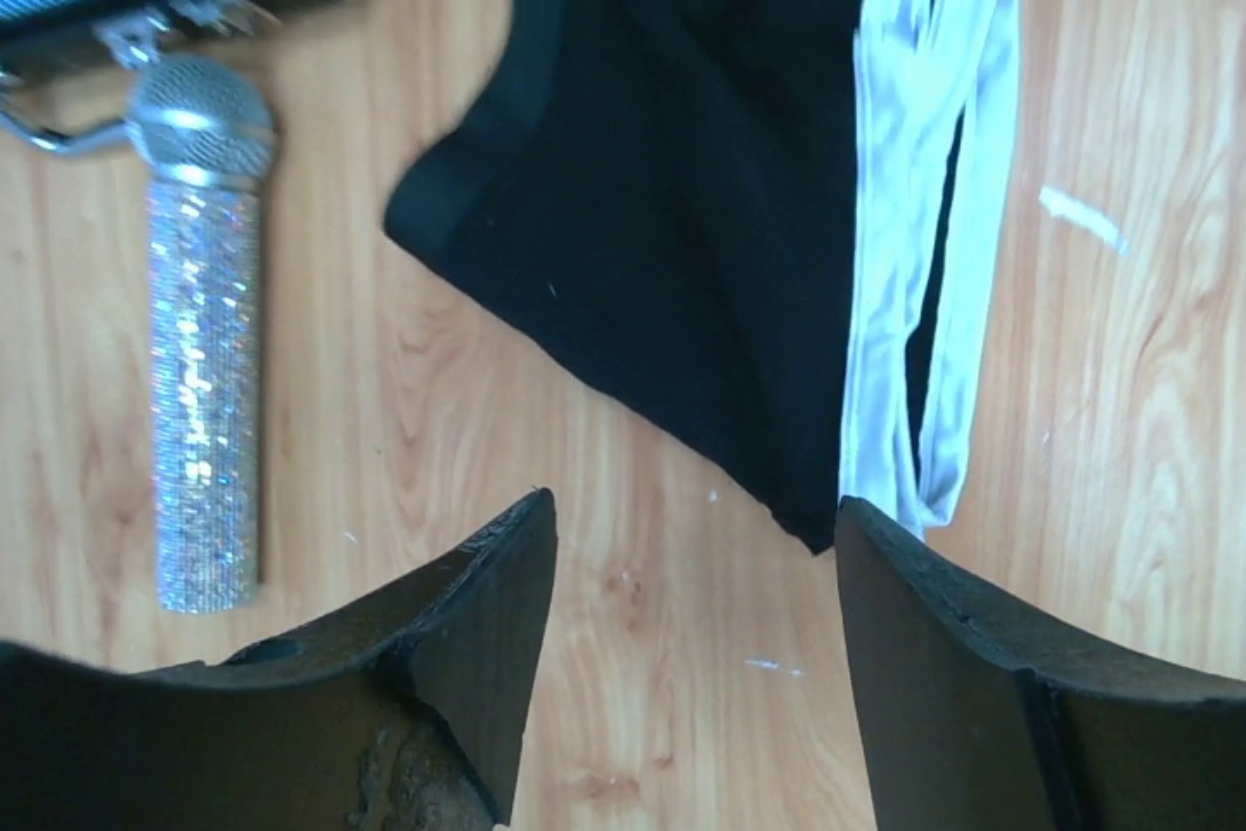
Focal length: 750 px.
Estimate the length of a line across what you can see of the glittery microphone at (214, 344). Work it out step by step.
Real span ≈ 23.3 cm
Opposite edges: (197, 56), (230, 607)
Apparent span = √((230 − 197)² + (607 − 56)²) = 552 px
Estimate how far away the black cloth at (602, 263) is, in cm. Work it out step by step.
Real span ≈ 16.9 cm
Opposite edges: (412, 253), (849, 276)
Apparent span = √((849 − 412)² + (276 − 253)²) = 438 px
Depth = focal length × real span / apparent span = 750 × 16.9 / 438 = 28.9 cm
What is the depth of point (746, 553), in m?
0.291
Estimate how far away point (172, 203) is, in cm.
29.4
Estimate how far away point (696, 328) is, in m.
0.267
